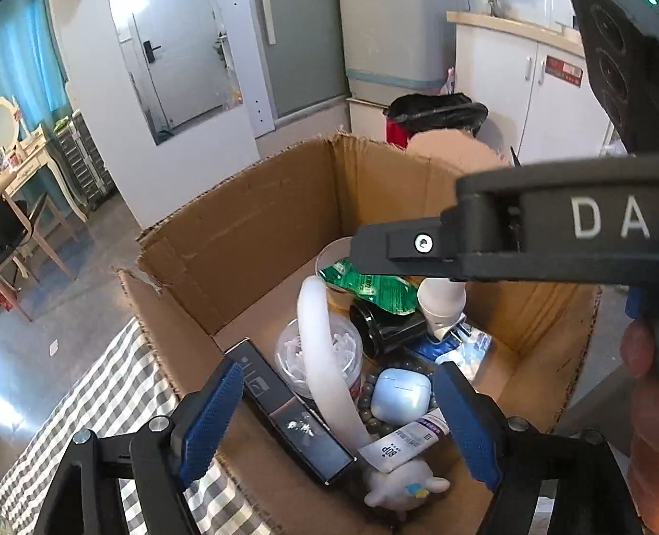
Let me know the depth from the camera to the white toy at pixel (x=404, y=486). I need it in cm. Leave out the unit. 14.3
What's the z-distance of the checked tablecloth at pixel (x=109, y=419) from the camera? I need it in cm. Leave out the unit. 20.0
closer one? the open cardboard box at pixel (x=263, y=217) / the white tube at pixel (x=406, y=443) white tube
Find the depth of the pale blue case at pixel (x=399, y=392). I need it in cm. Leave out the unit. 22.3
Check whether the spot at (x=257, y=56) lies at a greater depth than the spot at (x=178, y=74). Yes
